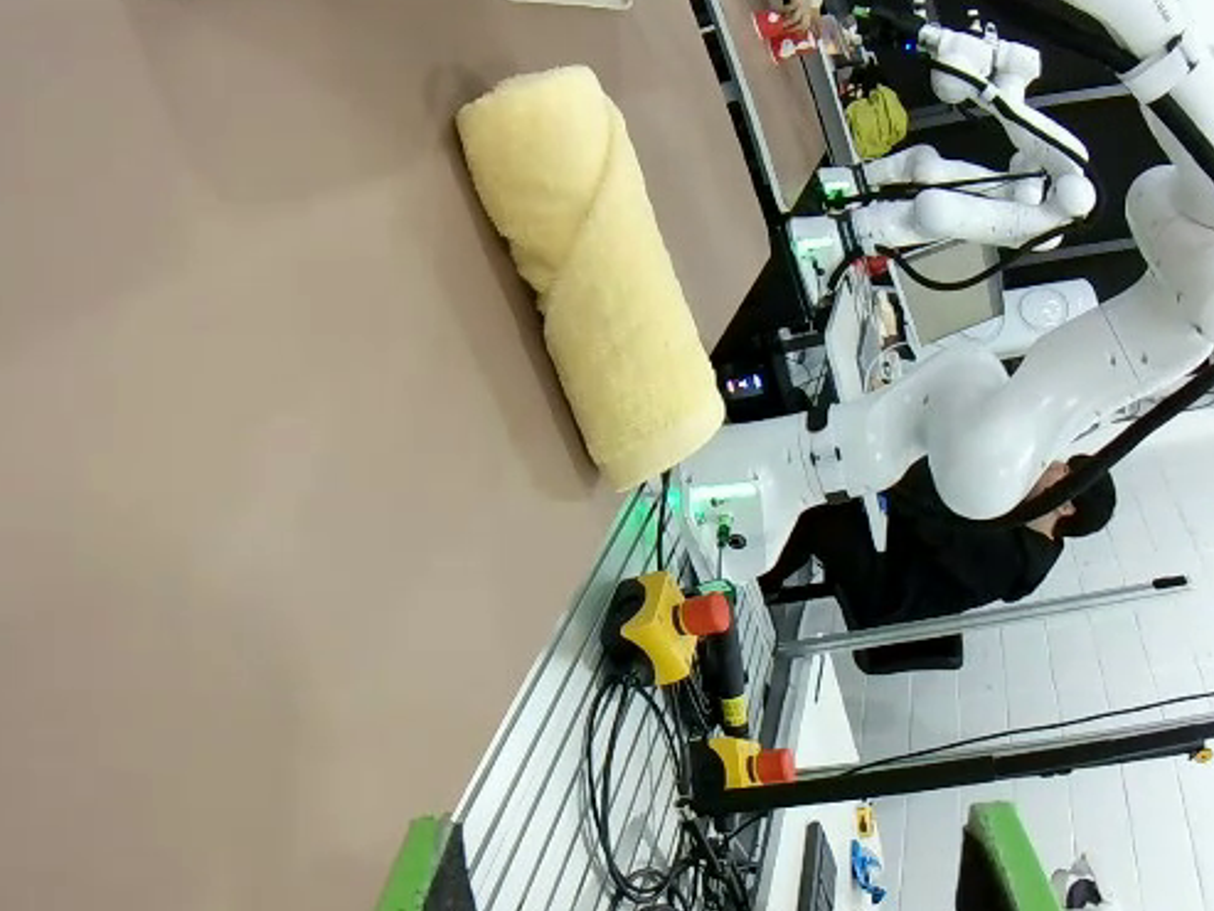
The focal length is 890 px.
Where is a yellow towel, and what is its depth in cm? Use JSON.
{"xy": [589, 254], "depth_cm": 40.8}
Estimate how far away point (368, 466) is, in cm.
31.5
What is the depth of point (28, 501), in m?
0.179
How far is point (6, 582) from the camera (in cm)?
17.1
